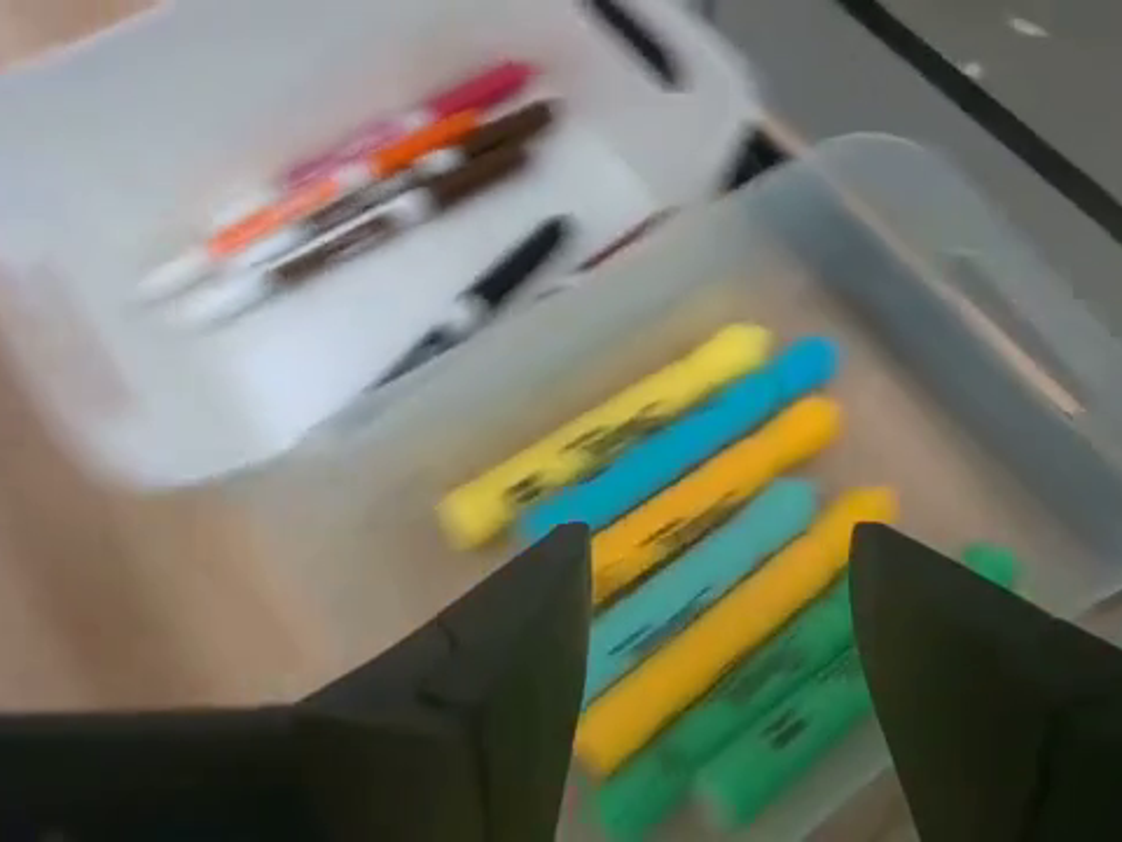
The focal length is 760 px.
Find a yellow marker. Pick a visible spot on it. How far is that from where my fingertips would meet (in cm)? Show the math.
Where the fingertips would meet: pixel (729, 556), depth ≈ 10.9 cm
Yellow marker: pixel (653, 693), depth ≈ 20.8 cm
Ahead = object depth - fingertip depth = 20.8 - 10.9 = 9.9 cm
Right of the fingertips ≈ -1.1 cm
Down from the fingertips ≈ 5.5 cm
Total distance = sqrt(ahead^2 + right^2 + down^2) = sqrt(9.9^2 + (-1.1)^2 + 5.5^2) = 11.4 cm
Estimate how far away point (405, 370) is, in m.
0.25
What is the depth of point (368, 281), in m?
0.27
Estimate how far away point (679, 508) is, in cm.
23.0
